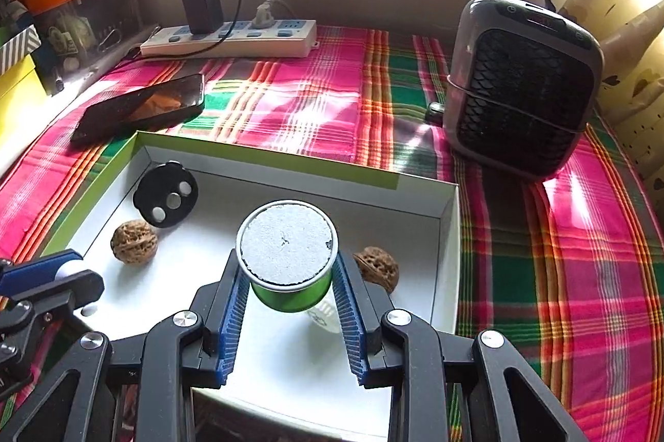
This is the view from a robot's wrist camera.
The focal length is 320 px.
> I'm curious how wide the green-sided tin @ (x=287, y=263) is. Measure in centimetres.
Approximately 3.3 centimetres.
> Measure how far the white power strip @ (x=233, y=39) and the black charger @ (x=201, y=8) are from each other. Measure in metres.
Straight line: 0.068 metres.
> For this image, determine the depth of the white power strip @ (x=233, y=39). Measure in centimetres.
37.6 centimetres, roughly.
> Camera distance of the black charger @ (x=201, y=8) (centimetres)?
37.1 centimetres.
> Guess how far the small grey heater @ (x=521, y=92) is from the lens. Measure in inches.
About 6.5 inches from the camera.
